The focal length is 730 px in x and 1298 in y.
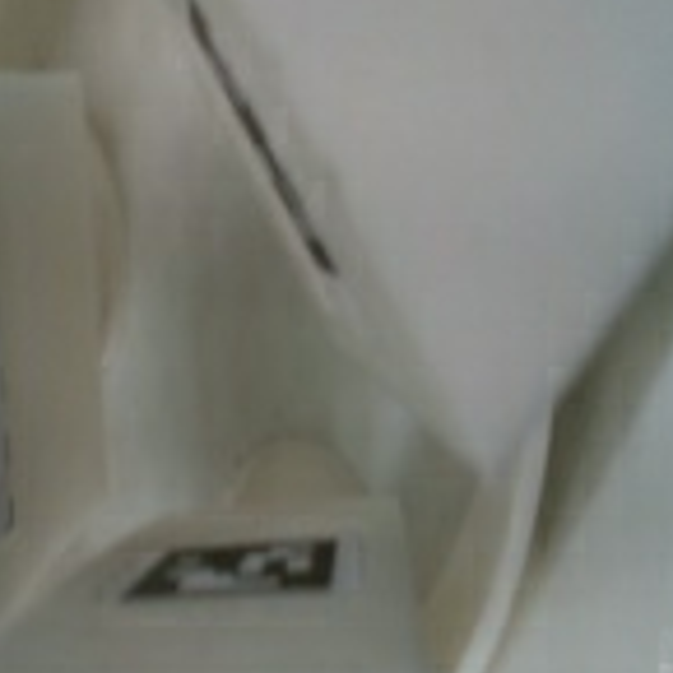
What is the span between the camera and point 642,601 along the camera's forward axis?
0.108 m

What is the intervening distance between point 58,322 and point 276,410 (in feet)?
0.138

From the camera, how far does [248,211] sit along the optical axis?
12.5 cm

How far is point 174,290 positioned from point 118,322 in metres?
0.010

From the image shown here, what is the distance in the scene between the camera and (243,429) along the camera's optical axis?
0.130 meters

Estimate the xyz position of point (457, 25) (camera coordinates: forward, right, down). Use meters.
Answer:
(0.039, 0.006, -0.009)

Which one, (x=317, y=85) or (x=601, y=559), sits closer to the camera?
(x=317, y=85)

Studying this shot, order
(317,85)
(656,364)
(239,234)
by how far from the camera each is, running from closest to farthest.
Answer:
(317,85) < (656,364) < (239,234)

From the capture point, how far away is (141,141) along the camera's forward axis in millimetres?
124

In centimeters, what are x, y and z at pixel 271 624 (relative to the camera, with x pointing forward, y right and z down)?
(5.7, -0.5, 1.3)

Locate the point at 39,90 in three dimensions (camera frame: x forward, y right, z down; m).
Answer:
(0.095, -0.039, -0.018)

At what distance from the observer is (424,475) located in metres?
0.128

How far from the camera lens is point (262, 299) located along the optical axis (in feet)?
0.416

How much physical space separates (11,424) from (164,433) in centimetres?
4.2

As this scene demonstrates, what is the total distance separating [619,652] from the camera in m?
0.109

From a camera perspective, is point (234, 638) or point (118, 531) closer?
point (234, 638)

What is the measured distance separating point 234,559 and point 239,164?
5.6 cm

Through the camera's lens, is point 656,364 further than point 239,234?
No

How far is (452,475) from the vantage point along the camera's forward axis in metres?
0.126

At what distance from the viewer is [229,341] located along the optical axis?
5.04 inches

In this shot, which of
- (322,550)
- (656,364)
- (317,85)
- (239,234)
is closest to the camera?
(317,85)

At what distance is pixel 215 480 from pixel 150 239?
27mm
